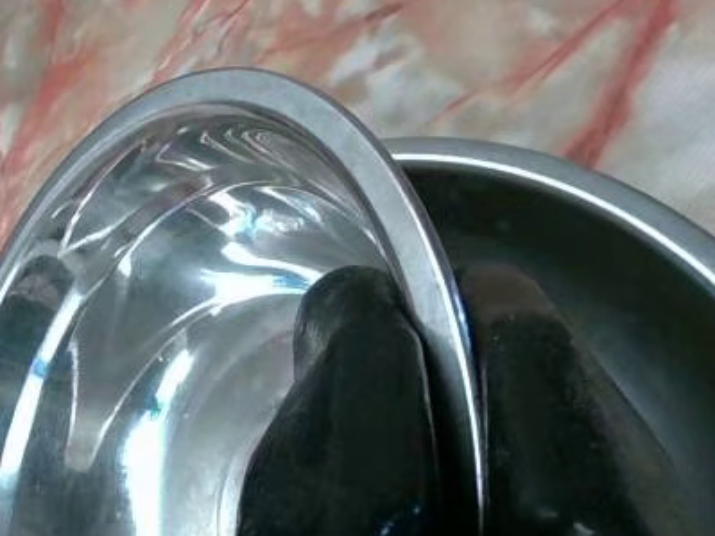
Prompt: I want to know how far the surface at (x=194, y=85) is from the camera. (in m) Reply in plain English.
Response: The distance from the camera to the surface at (x=194, y=85) is 0.128 meters.

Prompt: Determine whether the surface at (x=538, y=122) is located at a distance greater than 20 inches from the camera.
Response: No

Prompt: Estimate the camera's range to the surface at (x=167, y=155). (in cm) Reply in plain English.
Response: The surface at (x=167, y=155) lies at roughly 14.5 centimeters from the camera.

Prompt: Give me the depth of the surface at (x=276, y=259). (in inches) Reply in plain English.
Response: The distance from the camera to the surface at (x=276, y=259) is 6.0 inches.

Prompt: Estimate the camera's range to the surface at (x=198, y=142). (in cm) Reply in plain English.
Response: Relative to the camera, the surface at (x=198, y=142) sits at a depth of 13.9 centimeters.

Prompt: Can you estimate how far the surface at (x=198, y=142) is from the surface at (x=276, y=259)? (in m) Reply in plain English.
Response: As the crow flies, the surface at (x=276, y=259) to the surface at (x=198, y=142) is 0.029 meters.

